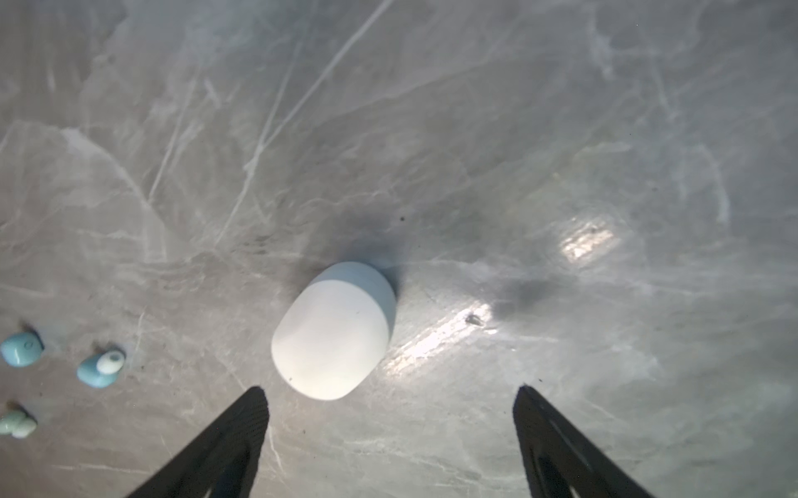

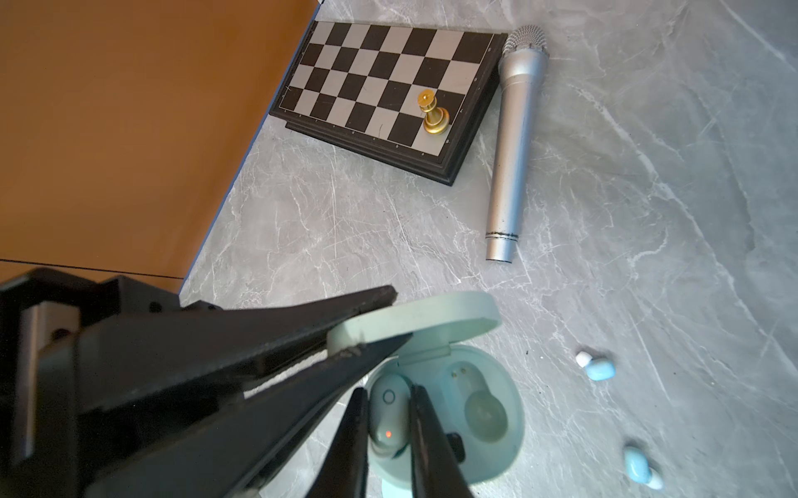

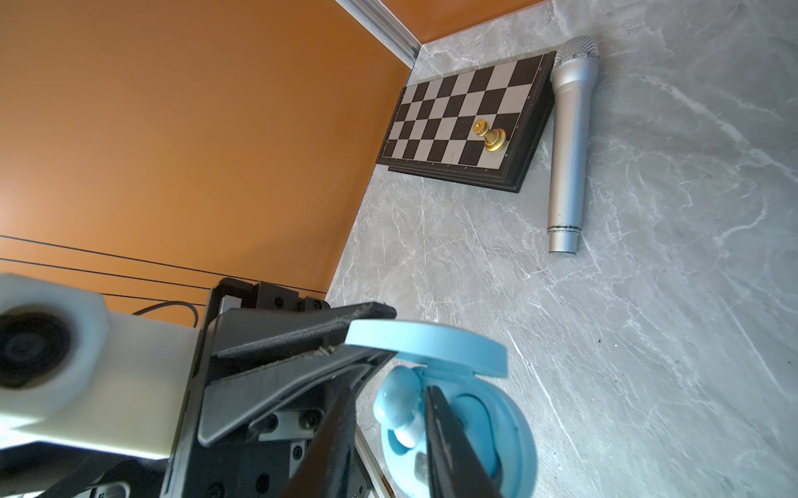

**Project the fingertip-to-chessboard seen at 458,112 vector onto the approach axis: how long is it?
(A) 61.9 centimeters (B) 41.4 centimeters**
(B) 41.4 centimeters

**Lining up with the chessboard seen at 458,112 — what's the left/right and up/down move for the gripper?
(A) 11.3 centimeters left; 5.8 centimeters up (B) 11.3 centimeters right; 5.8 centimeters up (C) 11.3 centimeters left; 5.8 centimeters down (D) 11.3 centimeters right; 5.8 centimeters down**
(B) 11.3 centimeters right; 5.8 centimeters up

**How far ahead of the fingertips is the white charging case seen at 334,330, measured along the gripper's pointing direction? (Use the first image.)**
2.0 centimeters

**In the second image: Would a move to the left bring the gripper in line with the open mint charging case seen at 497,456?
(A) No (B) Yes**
(A) No

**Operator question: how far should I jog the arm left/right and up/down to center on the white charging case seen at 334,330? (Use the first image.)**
2.0 centimeters left; 1.0 centimeters up

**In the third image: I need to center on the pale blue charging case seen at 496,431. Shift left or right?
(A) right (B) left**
(A) right

